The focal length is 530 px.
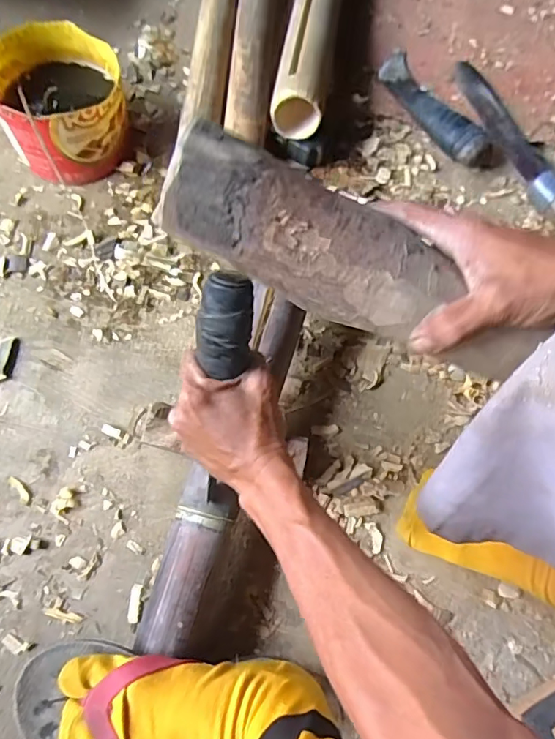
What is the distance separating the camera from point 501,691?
0.467 meters

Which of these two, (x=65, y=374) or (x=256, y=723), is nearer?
(x=256, y=723)

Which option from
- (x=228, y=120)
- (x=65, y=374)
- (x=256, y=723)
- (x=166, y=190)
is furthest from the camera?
(x=228, y=120)

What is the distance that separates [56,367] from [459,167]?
1.729 ft

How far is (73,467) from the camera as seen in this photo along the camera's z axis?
53.2 centimetres

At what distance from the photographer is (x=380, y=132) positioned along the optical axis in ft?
2.301

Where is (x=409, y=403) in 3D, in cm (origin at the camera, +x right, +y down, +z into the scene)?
(13.9, 3.7, 56.7)

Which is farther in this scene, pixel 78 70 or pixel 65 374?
pixel 78 70

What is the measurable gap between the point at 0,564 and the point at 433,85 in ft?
2.461

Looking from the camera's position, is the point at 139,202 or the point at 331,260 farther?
the point at 139,202

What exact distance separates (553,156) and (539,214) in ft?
0.273

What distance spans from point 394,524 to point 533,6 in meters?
0.713

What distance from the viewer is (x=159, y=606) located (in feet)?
1.406

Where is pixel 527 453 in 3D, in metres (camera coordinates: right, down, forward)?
(0.122, 0.042, 0.263)

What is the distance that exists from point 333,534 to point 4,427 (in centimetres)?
39.4

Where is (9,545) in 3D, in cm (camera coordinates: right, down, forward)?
(-25.9, 17.1, 49.7)

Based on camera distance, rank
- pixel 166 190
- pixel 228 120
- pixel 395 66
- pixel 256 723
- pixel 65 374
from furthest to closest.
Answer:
pixel 395 66
pixel 228 120
pixel 65 374
pixel 256 723
pixel 166 190

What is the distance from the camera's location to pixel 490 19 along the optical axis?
75.7 cm

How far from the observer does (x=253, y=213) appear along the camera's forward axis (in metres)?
0.303

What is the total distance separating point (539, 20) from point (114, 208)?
610mm

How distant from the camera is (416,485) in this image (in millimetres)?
536

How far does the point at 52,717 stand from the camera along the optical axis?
1.238 feet

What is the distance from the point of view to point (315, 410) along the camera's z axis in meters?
0.565
